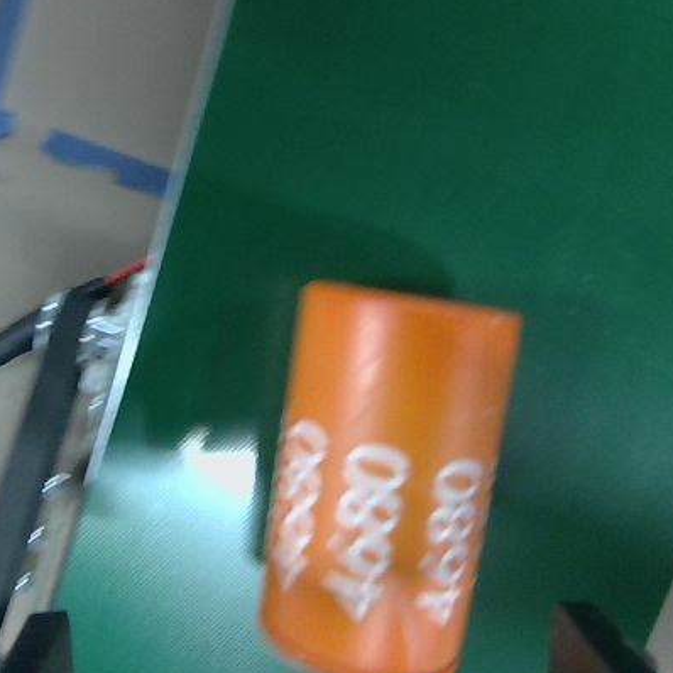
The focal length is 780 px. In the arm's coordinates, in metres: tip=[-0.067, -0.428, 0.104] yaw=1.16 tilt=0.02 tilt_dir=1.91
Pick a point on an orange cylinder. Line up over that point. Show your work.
Orange cylinder: pixel (401, 376)
Going straight down, the gripper lands at: (300, 605)
Error right in the image ≈ 0.022 m
Error up in the image ≈ 0.050 m
Image right, in the arm's axes = (cos(yaw), sin(yaw)) = (cos(1.16), sin(1.16)) = (0.399, 0.917)
Image up, in the arm's axes = (-sin(yaw), cos(yaw)) = (-0.917, 0.399)
Move = error right * image right + error up * image up = 0.022 * (0.399, 0.917) + 0.050 * (-0.917, 0.399) = (-0.037, 0.040) m
Goal = tip + move = (-0.067, -0.428) + (-0.037, 0.040) = (-0.104, -0.388) m
Distance to move = sqrt((-0.037)^2 + 0.040^2) = 0.054 m
Lined up before the move (within 0.02 m)? 0.054 >= 0.02, so no
